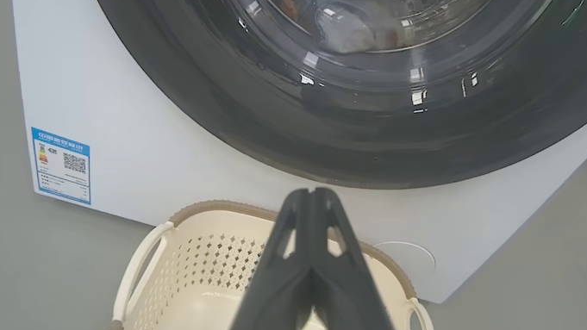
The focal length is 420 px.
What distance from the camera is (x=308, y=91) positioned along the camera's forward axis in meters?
0.42

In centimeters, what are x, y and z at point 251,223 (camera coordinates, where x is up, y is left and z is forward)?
(-7.4, 5.2, 53.6)

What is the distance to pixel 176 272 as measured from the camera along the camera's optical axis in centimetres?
54.8

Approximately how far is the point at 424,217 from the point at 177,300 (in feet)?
1.11

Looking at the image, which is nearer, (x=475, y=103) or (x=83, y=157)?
(x=475, y=103)

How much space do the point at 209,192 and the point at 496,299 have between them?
21.04 inches

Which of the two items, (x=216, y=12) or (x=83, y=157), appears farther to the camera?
(x=83, y=157)

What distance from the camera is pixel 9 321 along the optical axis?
461 mm

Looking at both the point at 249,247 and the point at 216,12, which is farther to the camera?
the point at 249,247

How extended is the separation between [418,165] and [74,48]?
387 mm

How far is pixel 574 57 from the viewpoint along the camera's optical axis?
0.34 meters

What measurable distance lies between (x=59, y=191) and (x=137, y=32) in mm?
319

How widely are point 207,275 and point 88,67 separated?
29.9 centimetres

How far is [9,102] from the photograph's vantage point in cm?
68.3

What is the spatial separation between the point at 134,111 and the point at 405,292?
37.7 cm

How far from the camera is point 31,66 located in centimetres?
48.3

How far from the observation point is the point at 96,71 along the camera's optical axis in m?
0.47

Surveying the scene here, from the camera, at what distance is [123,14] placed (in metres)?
0.39

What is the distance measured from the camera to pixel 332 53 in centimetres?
44.9

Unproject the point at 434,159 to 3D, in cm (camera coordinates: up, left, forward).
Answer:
(0.5, -14.3, 41.1)

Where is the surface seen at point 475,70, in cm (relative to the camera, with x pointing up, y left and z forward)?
(9.1, -17.5, 38.6)
